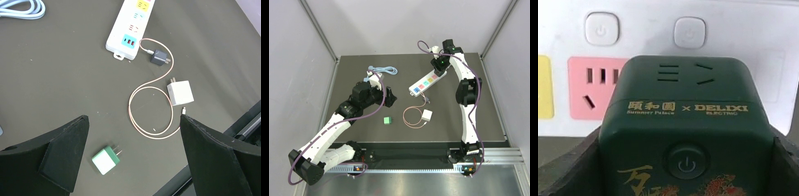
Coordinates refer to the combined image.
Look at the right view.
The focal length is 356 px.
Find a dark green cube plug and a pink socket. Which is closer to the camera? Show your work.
Dark green cube plug: at (688, 147), depth ≈ 11.2 cm
Pink socket: at (592, 86), depth ≈ 17.4 cm
Depths: 11.2 < 17.4
Answer: dark green cube plug
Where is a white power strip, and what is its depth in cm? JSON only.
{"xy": [787, 59], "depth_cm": 18.5}
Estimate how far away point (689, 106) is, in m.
0.12
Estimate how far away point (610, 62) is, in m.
0.17
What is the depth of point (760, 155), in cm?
11.6
